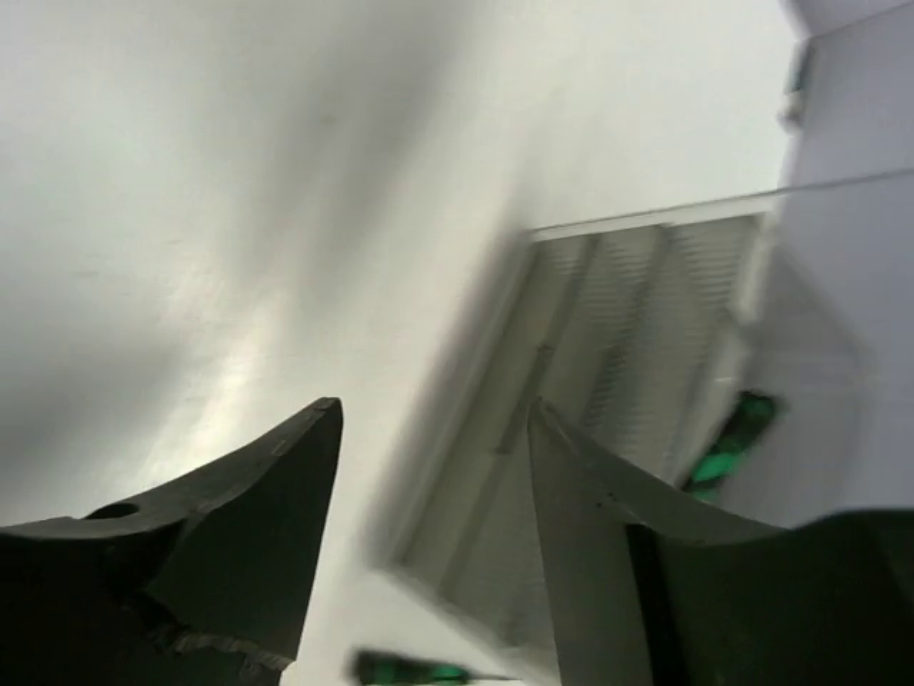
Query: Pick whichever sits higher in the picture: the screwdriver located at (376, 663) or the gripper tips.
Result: the gripper tips
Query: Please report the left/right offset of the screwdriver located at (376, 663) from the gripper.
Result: 4.2 cm to the left
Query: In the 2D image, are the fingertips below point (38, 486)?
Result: no
